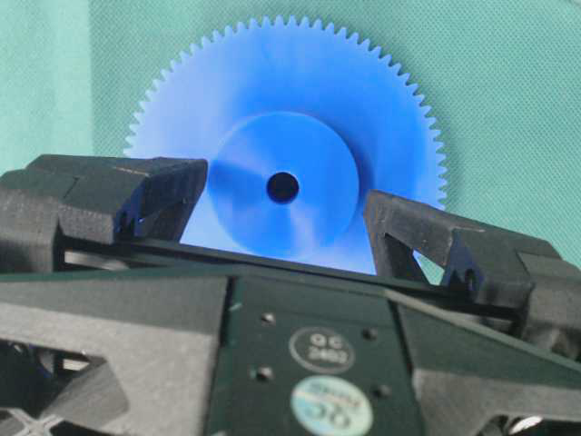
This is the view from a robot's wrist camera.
Prompt: Depth of the spot at pixel (283, 196) from the viewer in centimetres?
Response: About 21.1 centimetres

Prompt: Depth of the spot at pixel (427, 381) from the viewer in centimetres?
Response: About 8.9 centimetres

Prompt: Depth of the spot at pixel (380, 131) from the viewer in centimetres?
Response: About 20.7 centimetres

Prompt: Depth of the spot at pixel (175, 309) from the viewer in centimetres?
Response: About 9.3 centimetres

Prompt: Depth of the spot at pixel (362, 172) from the viewer in centimetres?
Response: About 21.0 centimetres

Prompt: Depth of the spot at pixel (54, 327) from the viewer in centimetres?
Response: About 9.0 centimetres

Prompt: Depth of the spot at pixel (569, 92) from the viewer in centimetres?
Response: About 21.1 centimetres

